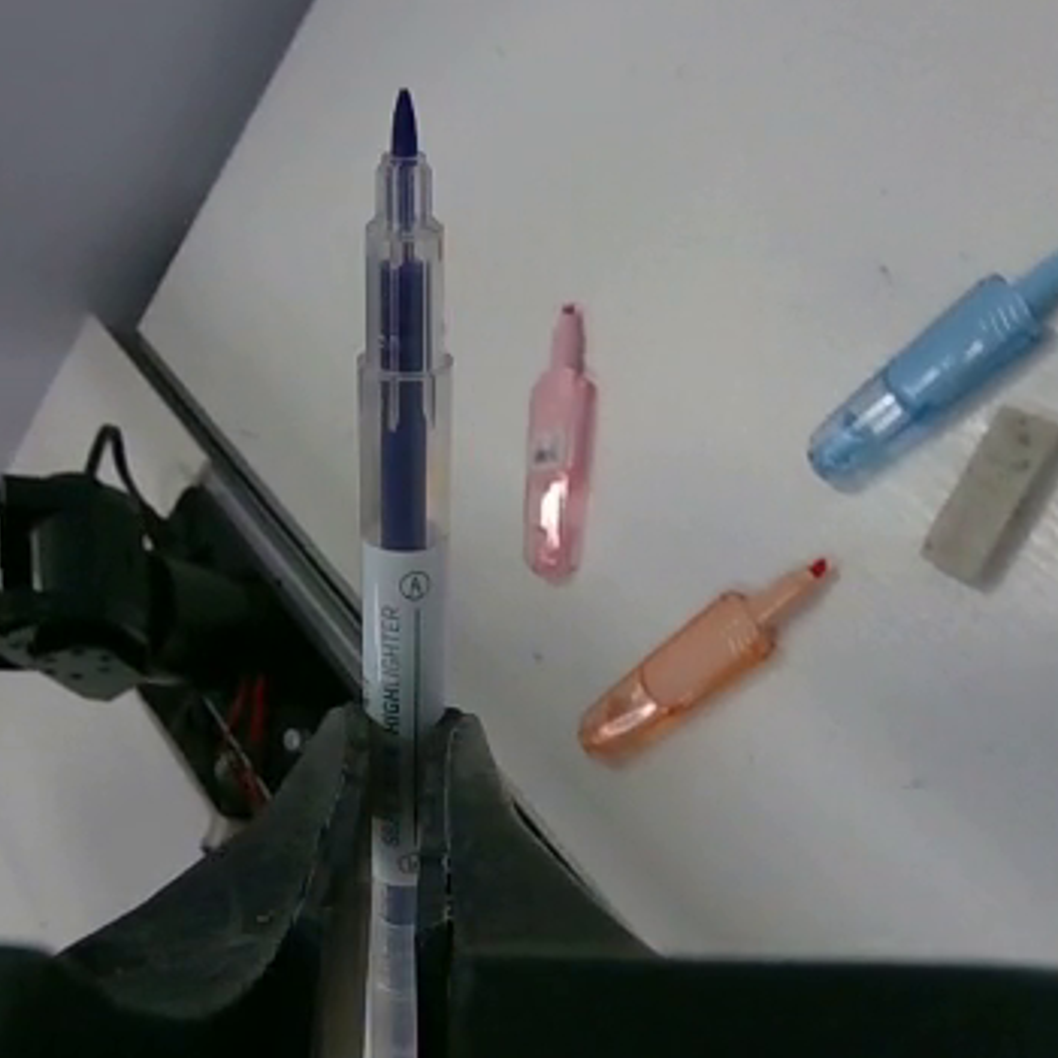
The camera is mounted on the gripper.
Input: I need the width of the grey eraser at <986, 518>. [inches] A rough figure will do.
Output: 1 in
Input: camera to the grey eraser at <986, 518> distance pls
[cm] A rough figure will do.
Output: 37 cm
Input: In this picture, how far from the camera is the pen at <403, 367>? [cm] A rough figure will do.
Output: 12 cm
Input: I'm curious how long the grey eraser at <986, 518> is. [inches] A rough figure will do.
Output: 2 in
